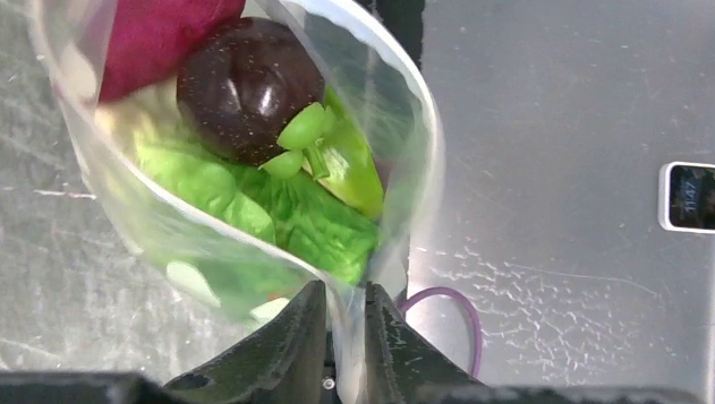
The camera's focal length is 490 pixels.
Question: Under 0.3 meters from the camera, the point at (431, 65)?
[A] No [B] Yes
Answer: [A] No

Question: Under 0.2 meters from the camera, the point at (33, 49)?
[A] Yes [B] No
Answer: [B] No

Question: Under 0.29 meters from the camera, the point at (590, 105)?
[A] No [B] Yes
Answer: [A] No

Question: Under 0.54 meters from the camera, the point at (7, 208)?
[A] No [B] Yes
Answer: [B] Yes

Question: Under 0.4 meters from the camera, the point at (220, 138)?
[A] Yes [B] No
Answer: [A] Yes

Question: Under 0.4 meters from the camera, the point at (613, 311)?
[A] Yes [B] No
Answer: [B] No

